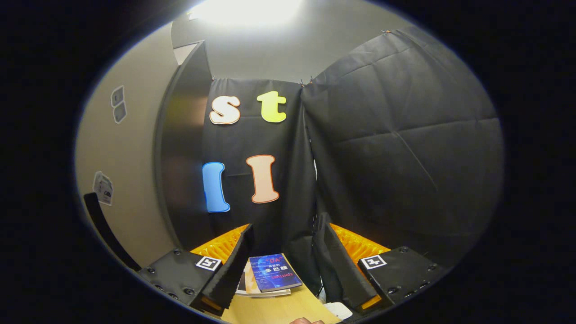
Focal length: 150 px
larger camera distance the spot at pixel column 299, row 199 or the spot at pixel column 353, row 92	spot at pixel column 299, row 199
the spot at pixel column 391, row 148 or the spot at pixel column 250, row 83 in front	spot at pixel column 391, row 148
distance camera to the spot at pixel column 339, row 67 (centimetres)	56.9
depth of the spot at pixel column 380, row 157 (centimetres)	43.0
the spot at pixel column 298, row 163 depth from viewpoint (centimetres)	92.8
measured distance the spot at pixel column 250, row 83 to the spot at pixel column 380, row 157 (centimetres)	96.0
